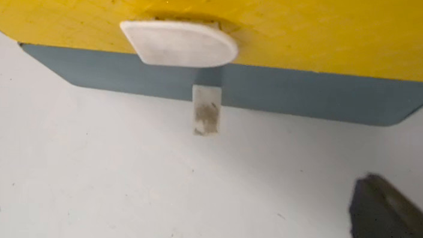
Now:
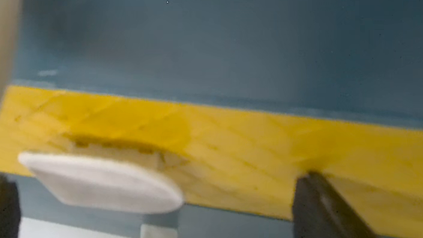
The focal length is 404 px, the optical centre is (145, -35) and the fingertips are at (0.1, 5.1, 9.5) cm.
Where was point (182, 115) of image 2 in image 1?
out of view
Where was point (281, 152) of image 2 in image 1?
[310, 14]
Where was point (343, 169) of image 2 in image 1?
[356, 25]
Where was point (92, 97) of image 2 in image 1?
out of view
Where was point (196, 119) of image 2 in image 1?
out of view
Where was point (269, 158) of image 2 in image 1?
[302, 20]
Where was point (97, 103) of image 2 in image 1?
out of view
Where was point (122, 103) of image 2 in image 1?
out of view
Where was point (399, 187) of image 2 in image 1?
[396, 35]
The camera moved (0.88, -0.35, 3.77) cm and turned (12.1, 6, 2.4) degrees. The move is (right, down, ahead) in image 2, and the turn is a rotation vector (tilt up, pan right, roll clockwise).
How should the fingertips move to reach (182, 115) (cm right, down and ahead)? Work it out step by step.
Same point in image 1: out of view, so can't triangulate
Depth ≈ 8.5 cm
Right of the camera ≈ 0.8 cm
Down from the camera ≈ 2.9 cm
Offset = (right, down, depth) - fingertips = (0.8, 2.9, 8.5) - (0.1, 5.1, 9.5) = (0.7, -2.2, -1.0) cm
Between the fingers? no
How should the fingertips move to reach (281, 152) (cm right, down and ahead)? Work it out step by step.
Same point in image 1: (310, 14)
Lens distortion: small, but non-square pixels can throw off triangulation
Depth ≈ 8.9 cm
Right of the camera ≈ 3.0 cm
Down from the camera ≈ 3.8 cm
Offset = (right, down, depth) - fingertips = (3.0, 3.8, 8.9) - (0.1, 5.1, 9.5) = (2.9, -1.3, -0.6) cm
Between the fingers? maybe
